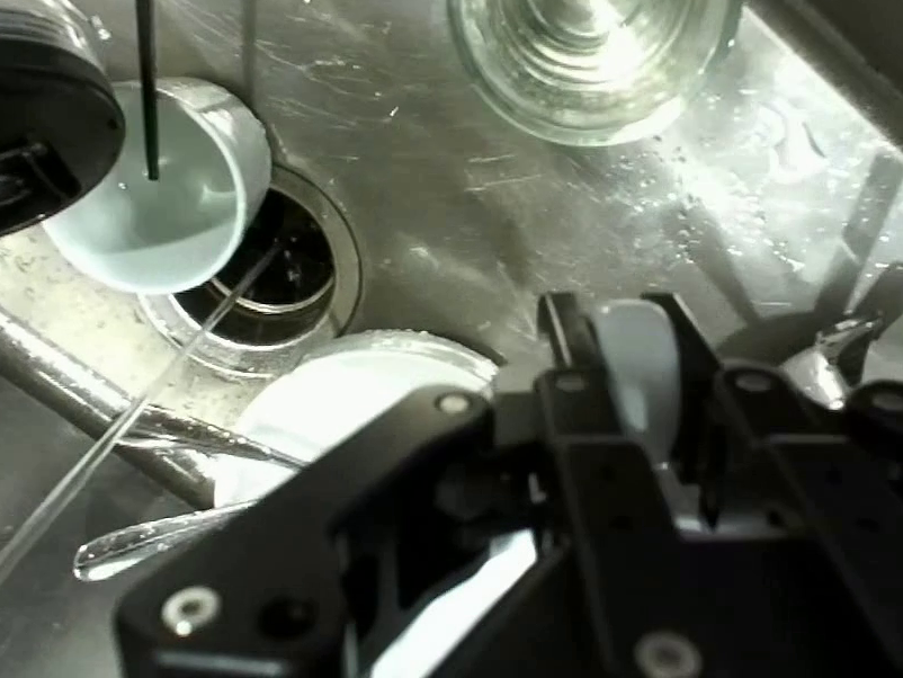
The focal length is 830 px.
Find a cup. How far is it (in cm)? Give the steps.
Position in the image: (151, 234)
Edge pixels: (114, 289), (217, 87)
Apparent size = √((217 − 114)² + (289 − 87)²) = 227 px
Real size ≈ 9.6 cm
Distance = focal length × real size ÷ apparent size = 830 × 9.6 ÷ 227 = 35.1 cm
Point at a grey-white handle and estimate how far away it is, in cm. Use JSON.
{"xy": [126, 546], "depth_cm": 37.0}
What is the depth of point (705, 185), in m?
0.384
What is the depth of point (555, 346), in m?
0.150
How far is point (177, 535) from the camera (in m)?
0.376
